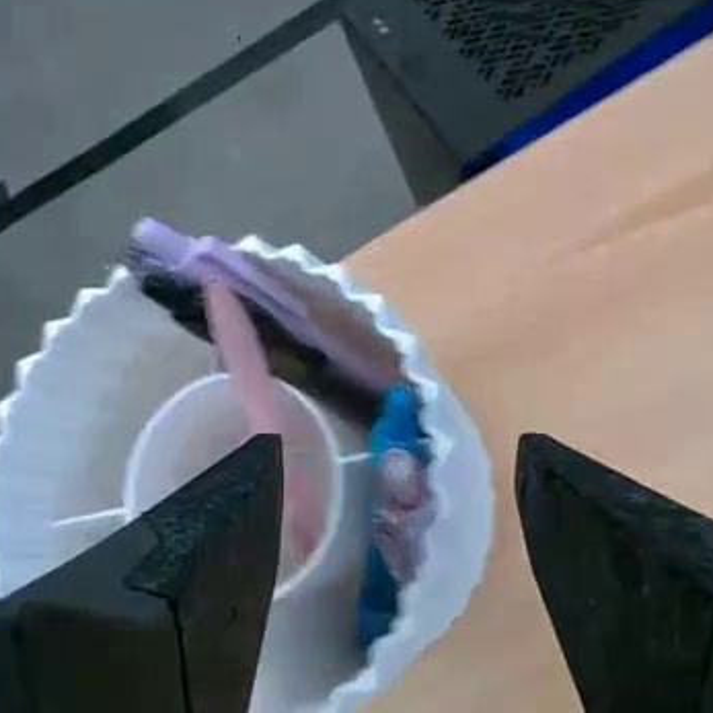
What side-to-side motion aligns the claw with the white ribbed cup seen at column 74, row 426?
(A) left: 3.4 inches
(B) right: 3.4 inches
A
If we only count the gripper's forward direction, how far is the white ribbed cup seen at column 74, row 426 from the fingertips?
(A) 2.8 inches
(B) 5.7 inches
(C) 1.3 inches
A
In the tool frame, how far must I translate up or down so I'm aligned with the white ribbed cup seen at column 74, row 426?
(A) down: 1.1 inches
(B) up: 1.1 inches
A
